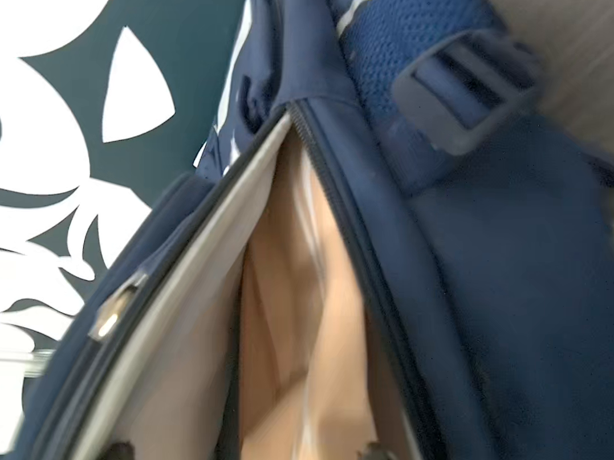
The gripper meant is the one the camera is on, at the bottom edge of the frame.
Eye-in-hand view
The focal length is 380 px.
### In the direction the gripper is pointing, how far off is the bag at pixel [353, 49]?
104 millimetres

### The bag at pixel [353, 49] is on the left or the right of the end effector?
Right

